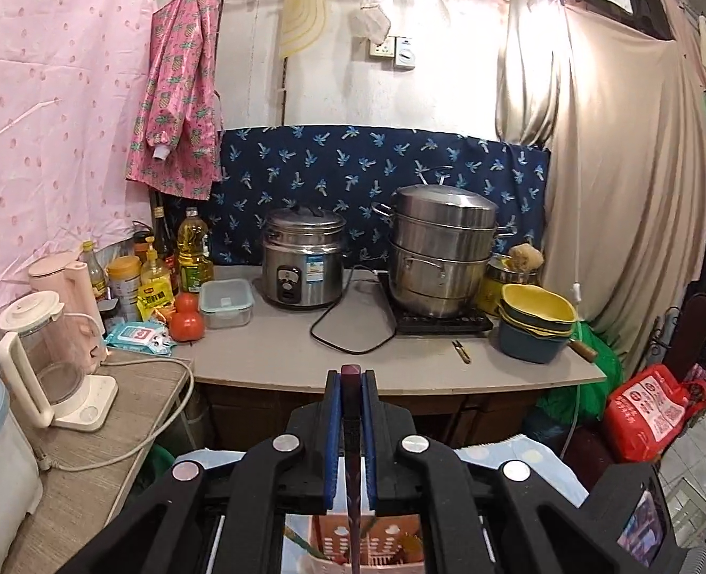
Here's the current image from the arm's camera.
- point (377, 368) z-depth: 72.3 centimeters
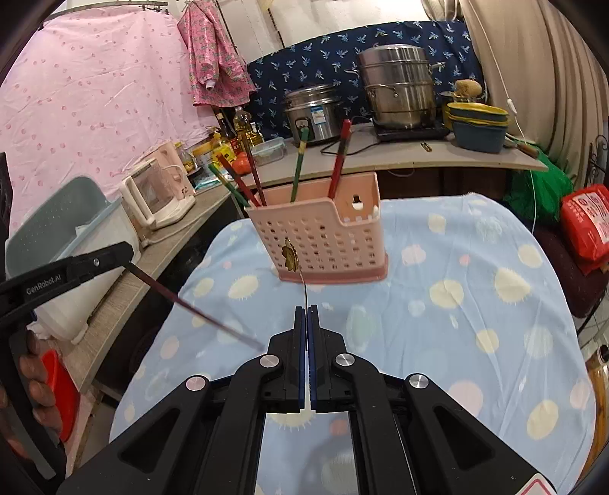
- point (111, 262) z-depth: 13.6 centimeters
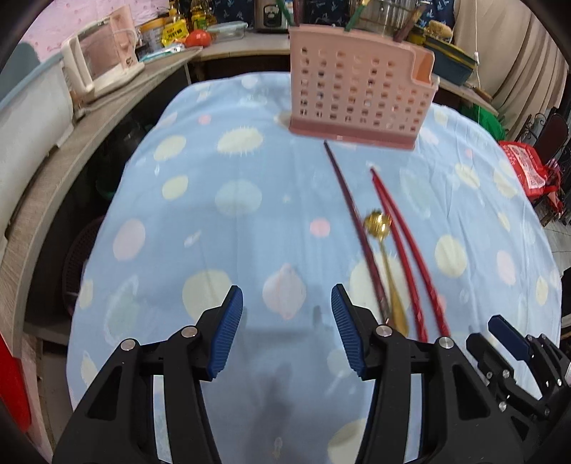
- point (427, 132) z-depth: 29.4 centimeters
